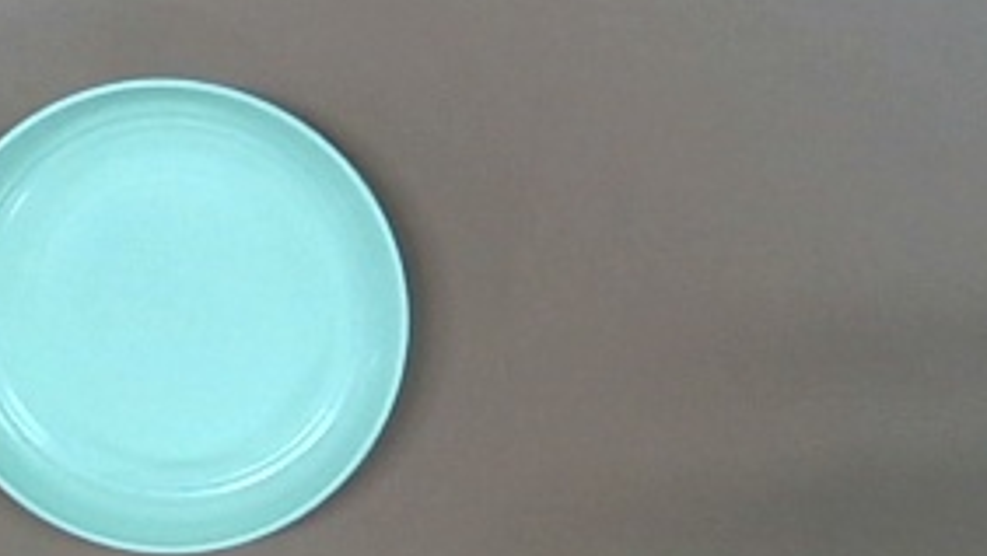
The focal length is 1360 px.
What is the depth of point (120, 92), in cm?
54.3
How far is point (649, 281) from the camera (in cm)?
57.6
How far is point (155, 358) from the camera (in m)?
0.575
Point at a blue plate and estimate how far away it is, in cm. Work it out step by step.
Pixel: (162, 271)
Opposite edges: (166, 82), (166, 550)
Apparent size = 550 - 82 = 468 px
True size ≈ 19.8 cm
Depth = focal length * true size / apparent size = 1360 * 19.8 / 468 = 57.5 cm
